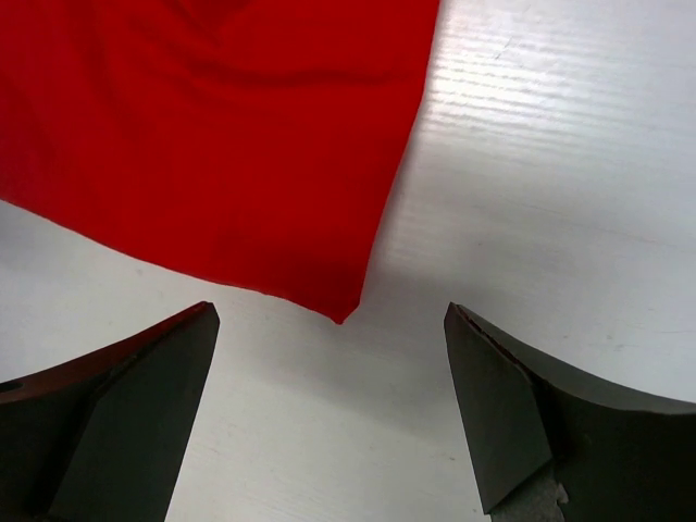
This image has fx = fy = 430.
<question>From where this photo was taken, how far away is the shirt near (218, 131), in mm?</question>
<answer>Estimated at 199 mm.</answer>
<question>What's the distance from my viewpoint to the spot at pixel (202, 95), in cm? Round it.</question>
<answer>The camera is 20 cm from the spot at pixel (202, 95).</answer>
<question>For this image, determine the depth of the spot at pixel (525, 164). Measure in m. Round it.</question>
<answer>The camera is 0.18 m from the spot at pixel (525, 164).</answer>
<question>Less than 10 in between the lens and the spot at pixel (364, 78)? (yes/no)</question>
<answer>yes</answer>
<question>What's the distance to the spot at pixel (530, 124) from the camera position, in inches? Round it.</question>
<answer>It's 7 in away.</answer>
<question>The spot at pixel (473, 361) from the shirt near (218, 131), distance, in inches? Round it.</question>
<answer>Approximately 6 in.</answer>
